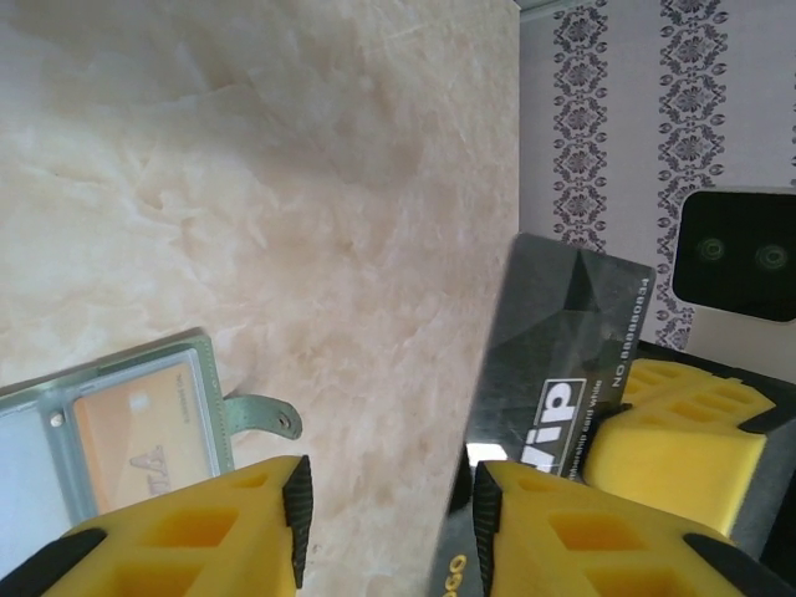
Q1. How far is the black credit card at x=559, y=360 laterally from where the fingertips are? Answer in cm. Answer in JSON. Count right as positive.
A1. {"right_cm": 3.4}

Q2. How far should I advance the hand so its fingertips are level with the black credit card at x=559, y=360? Answer in cm. Answer in JSON.
A2. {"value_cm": 1.7}

Q3. Report the black credit card at x=559, y=360's offset above or below the gripper's aim line in the tool frame. Answer in cm. Answer in JSON. Positive means down.
A3. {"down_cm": -1.7}

